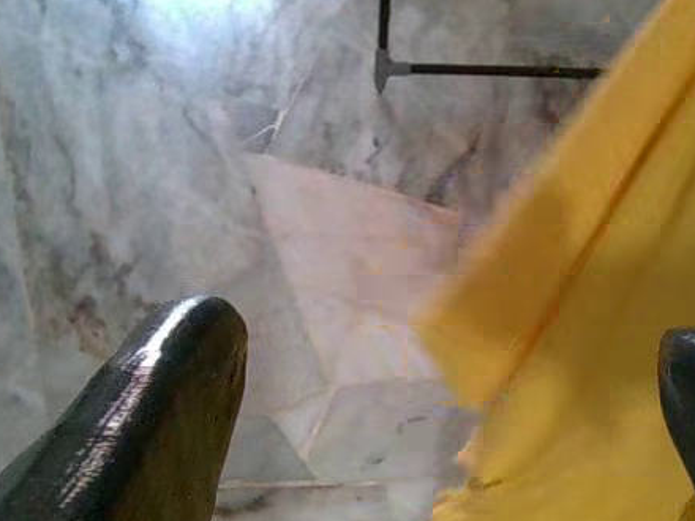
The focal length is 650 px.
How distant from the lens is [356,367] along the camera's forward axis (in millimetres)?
791

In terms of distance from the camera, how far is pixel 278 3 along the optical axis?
1.140m

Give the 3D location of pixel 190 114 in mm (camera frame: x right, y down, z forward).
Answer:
(-229, -214, 983)

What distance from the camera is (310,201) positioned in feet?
3.017

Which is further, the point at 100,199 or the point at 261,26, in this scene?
the point at 261,26

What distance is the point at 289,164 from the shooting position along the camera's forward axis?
0.951 metres

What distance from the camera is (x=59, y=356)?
765mm

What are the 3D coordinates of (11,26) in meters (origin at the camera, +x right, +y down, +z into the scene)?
(-0.506, -0.354, 1.044)

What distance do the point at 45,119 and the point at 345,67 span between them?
0.454m

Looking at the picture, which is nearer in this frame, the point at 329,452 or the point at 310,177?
the point at 329,452

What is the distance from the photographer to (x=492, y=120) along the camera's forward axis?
1.046 metres

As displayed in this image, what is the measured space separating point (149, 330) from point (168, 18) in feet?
3.661

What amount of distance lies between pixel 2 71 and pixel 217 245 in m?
0.432

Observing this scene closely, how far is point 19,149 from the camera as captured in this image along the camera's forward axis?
3.022ft

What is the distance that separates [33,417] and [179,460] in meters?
0.742

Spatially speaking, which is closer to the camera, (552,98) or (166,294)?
(166,294)

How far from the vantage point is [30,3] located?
1.074m
